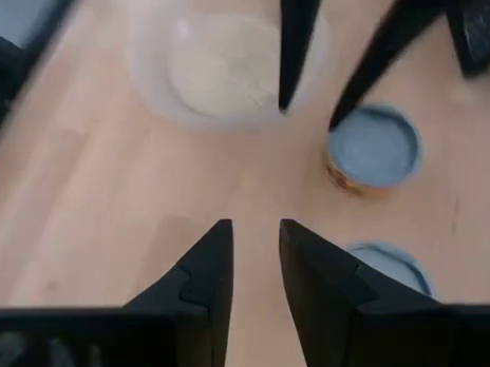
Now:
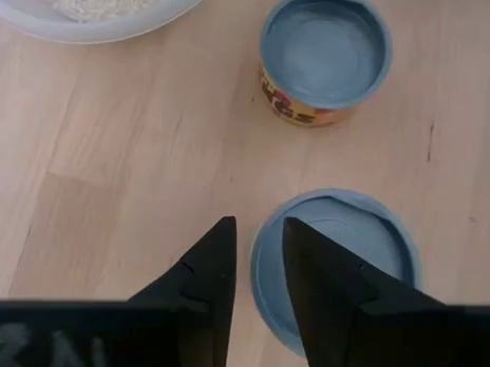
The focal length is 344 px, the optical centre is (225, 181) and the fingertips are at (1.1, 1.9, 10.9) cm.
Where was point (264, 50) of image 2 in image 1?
[328, 142]
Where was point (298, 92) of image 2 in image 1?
[352, 172]
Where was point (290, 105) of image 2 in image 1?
[346, 180]
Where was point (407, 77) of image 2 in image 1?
[437, 166]
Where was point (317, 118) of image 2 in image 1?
[365, 192]
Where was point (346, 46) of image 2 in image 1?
[389, 143]
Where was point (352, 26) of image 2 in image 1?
[393, 130]
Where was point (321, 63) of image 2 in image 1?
[370, 154]
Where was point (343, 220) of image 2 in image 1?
[382, 262]
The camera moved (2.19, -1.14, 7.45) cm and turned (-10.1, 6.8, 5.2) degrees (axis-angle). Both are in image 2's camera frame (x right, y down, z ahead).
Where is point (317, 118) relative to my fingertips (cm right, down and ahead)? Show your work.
Match in image 1: (365, 192)
Lens distortion: small
Without the rotation = (365, 192) rotated by (10.1, -6.8, -5.2) degrees = (319, 121)
Shift in y = 121 - 118 = 3 px, too small to triangulate
Depth ≈ 17.9 cm
Right of the camera = (x - centre x) * depth / focal length = (317 - 225) * 17.9 / 344 = 4.8 cm
Down from the camera = (y - centre y) * depth / focal length = (118 - 181) * 17.9 / 344 = -3.3 cm
Offset = (right, down, depth) - fingertips = (4.8, -3.3, 17.9) - (1.1, 1.9, 10.9) = (3.7, -5.2, 7.0) cm
Between the fingers? no
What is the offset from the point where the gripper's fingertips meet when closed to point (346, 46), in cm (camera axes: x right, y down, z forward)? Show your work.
Match in image 1: (389, 143)
Lens distortion: small
Without the rotation = (389, 143) rotated by (10.1, -6.8, -5.2) degrees = (340, 70)
Shift in y = 70 - 46 = 24 px
Pixels from centre = 70 - 181 = -111 px
Depth = (focal length * move down - pixels from centre * move ahead) / shift = (344 * (-1.14) - (-111) * 7.45) / 24 = (-392.16 - (-826.95)) / 24 = 434.79 / 24 = 18.1 cm
Right of the camera = (x - centre x) * depth / focal length = (346 - 225) * 18.1 / 344 = 6.4 cm
Down from the camera = (y - centre y) * depth / focal length = (46 - 181) * 18.1 / 344 = -7.1 cm
Offset = (right, down, depth) - fingertips = (6.4, -7.1, 18.1) - (1.1, 1.9, 10.9) = (5.3, -9.0, 7.2) cm
Between the fingers? no
